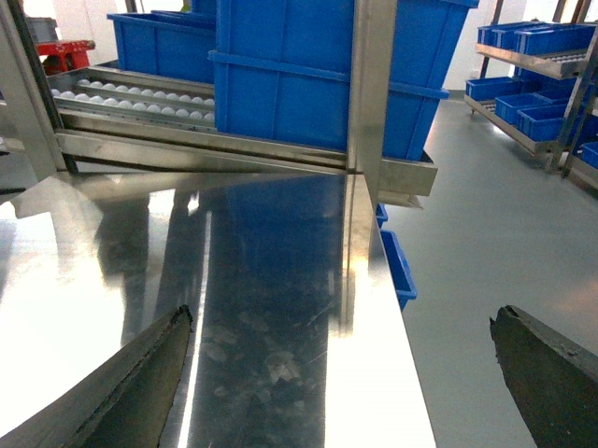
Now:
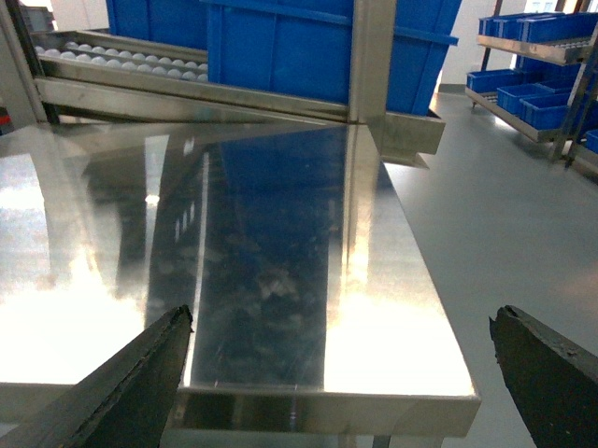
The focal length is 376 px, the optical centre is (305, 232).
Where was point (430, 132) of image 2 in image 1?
[423, 176]
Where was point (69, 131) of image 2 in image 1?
[86, 182]
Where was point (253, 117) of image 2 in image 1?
[258, 165]
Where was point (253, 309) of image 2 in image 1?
[264, 395]
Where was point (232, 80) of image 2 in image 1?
[237, 128]
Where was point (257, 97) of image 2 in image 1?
[261, 146]
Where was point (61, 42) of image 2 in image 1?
[74, 81]
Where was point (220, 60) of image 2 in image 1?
[226, 110]
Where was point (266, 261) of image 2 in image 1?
[274, 342]
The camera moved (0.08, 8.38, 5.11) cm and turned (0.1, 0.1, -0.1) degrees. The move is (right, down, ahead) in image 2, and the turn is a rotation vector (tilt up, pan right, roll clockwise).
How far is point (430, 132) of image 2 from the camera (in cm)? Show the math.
Same point in image 1: (423, 176)
Lens distortion: small
Corrected for the turn = (423, 176) rotated by (-0.1, -0.1, 0.1) degrees = (422, 177)
Disparity in y = 177 − 132 = 45 px
Pixels from centre = 177 − 232 = -55 px
Depth = (focal length × move down − pixels from centre × move ahead) ÷ disparity = (376 × 8.38 − (-55) × 5.11) ÷ 45 = (3150.88 − (-281.05)) ÷ 45 = 3431.93 ÷ 45 = 76.3 cm
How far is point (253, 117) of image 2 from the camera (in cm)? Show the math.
Same point in image 1: (258, 165)
Lens distortion: small
Corrected for the turn = (258, 165) rotated by (-0.1, -0.1, 0.1) degrees = (257, 166)
Disparity in y = 166 − 117 = 49 px
Pixels from centre = 166 − 232 = -66 px
Depth = (focal length × move down − pixels from centre × move ahead) ÷ disparity = (376 × 8.38 − (-66) × 5.11) ÷ 49 = (3150.88 − (-337.26)) ÷ 49 = 3488.14 ÷ 49 = 71.2 cm
